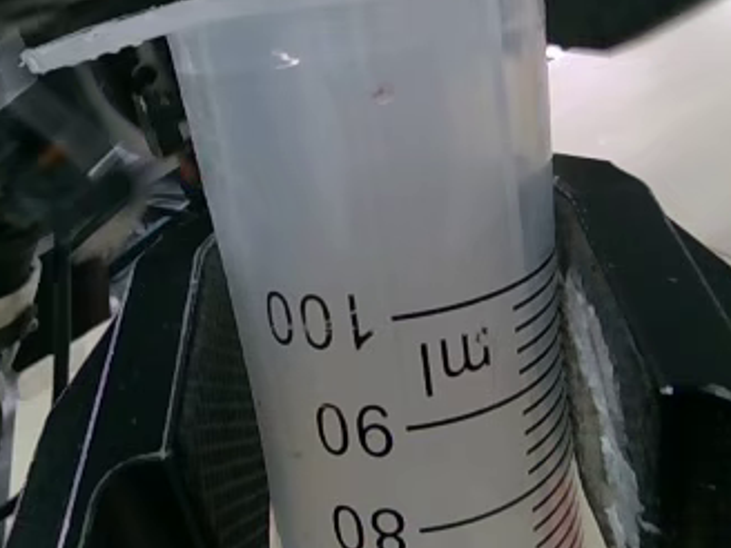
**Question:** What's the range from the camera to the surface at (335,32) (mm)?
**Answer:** 67 mm

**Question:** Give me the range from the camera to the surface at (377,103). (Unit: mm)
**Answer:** 69 mm

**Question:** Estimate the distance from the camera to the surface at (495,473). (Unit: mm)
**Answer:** 82 mm

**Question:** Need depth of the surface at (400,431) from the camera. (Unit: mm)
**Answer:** 79 mm

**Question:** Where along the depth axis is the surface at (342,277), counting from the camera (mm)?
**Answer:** 74 mm

